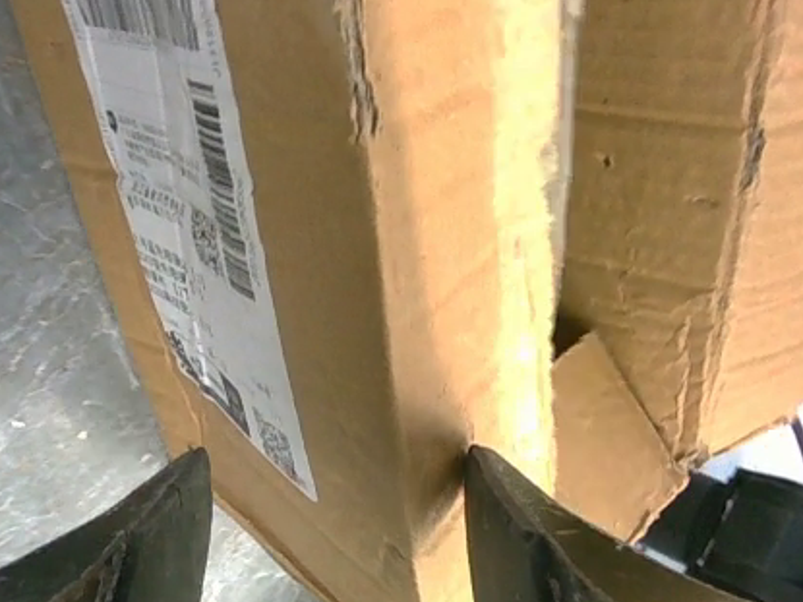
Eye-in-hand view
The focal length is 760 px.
If we drive the gripper forward 21 mm, do the fingertips go past the point where they'd be even with the box at 331,144? Yep.
The gripper stays where it is. In which sideways direction in the picture should the cardboard at 767,39 be moved to line up with it? Left.
left or right: which way does the cardboard at 767,39 go to reach the box at 331,144? Left.
Is the box at 331,144 farther from or closer to the camera than the cardboard at 767,39? State which. Closer.
Take the cardboard at 767,39 as the reference point: in the frame, is the box at 331,144 up or down from it? Down.
